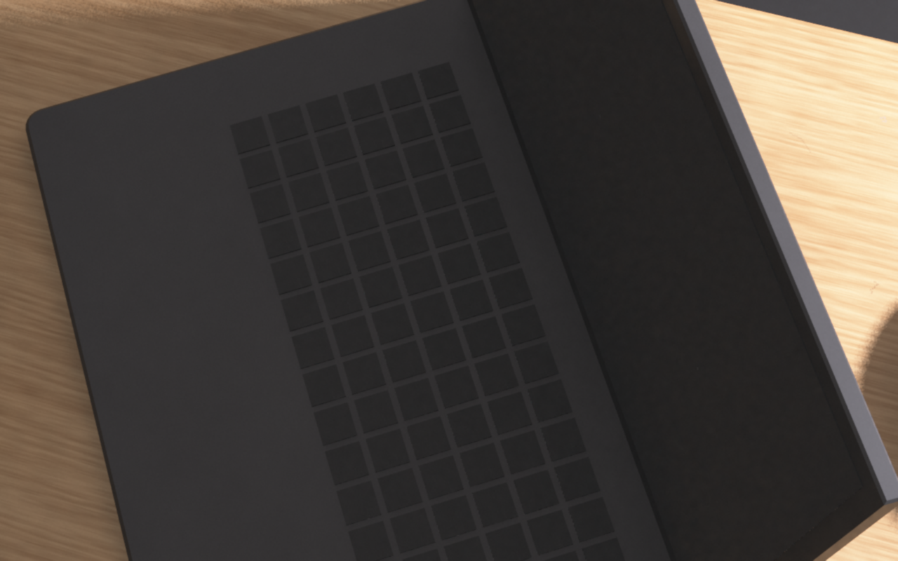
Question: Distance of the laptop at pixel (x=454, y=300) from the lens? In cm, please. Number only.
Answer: 76.5

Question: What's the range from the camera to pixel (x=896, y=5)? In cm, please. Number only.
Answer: 159.9

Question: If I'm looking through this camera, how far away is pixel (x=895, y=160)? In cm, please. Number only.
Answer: 79.8

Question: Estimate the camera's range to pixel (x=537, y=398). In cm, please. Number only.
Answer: 74.6

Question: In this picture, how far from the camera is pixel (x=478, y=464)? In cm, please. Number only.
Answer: 73.6

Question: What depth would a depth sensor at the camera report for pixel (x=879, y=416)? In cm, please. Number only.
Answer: 75.2

